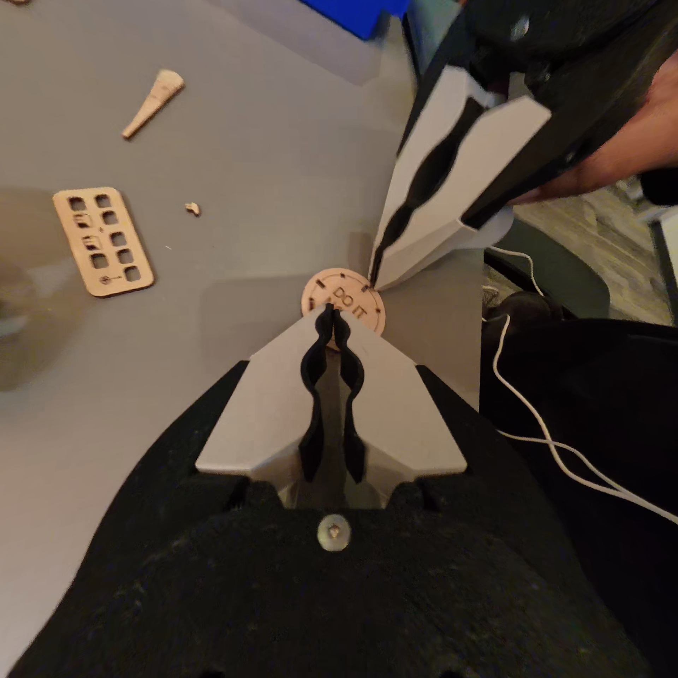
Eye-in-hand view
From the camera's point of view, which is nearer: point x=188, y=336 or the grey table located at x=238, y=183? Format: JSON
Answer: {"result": "point x=188, y=336"}
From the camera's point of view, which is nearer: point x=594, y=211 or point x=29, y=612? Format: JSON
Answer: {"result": "point x=29, y=612"}
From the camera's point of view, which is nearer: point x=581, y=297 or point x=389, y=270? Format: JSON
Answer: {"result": "point x=389, y=270"}
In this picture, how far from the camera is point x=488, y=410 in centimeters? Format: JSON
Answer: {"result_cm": 19.4}
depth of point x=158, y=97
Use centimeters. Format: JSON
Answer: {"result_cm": 16.1}
